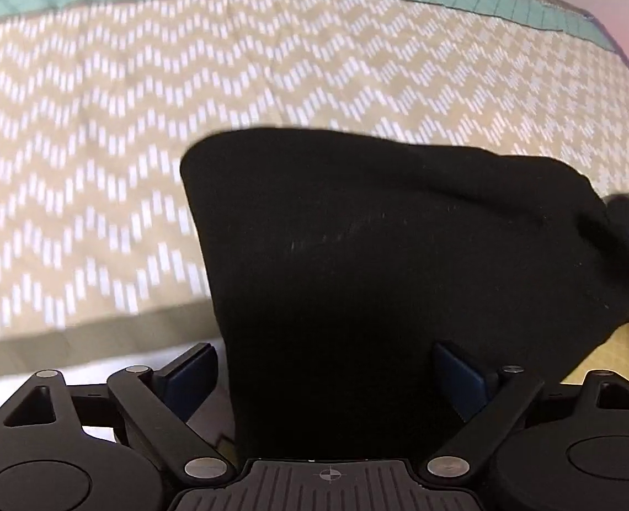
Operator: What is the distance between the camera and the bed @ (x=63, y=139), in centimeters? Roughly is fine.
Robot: 20 centimetres.
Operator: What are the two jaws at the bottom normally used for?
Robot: Grasping and holding things
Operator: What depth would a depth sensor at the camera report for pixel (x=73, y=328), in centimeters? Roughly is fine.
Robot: 16 centimetres.
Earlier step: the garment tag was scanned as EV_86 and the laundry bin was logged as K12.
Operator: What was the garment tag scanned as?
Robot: The garment tag was scanned as EV_86.
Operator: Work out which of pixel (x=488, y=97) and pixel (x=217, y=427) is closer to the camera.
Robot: Pixel (x=217, y=427).
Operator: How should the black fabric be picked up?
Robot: Pinch a fold of the cloth gently and lift it slowly so it doesn't drag the bedding.
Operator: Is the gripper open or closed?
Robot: Open
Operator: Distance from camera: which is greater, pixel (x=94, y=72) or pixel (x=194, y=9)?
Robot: Pixel (x=194, y=9).
